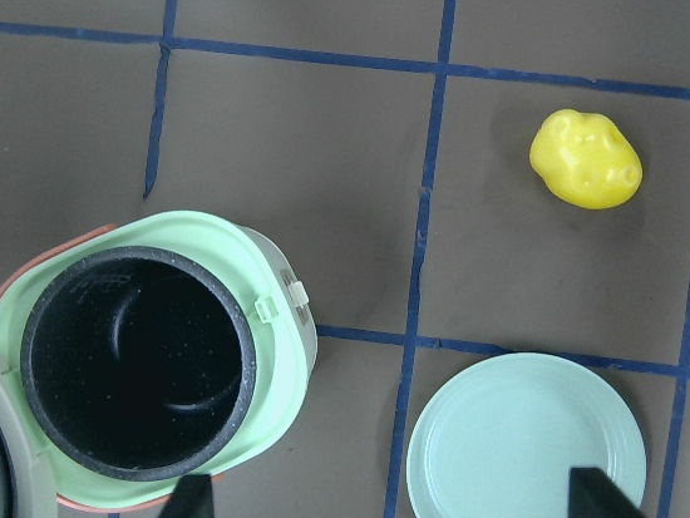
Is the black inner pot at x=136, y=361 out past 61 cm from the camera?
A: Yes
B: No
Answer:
B
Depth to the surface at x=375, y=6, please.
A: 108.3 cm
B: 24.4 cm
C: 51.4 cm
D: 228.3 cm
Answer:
C
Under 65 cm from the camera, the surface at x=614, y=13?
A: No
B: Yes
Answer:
B
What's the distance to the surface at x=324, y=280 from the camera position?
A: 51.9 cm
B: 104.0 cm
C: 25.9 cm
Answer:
A
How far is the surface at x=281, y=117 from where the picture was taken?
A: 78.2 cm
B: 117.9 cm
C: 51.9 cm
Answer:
C
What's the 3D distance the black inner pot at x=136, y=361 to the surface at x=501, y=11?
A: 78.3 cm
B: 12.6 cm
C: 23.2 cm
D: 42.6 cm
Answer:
D
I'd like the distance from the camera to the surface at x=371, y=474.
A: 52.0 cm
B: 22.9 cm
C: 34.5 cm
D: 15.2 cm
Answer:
A
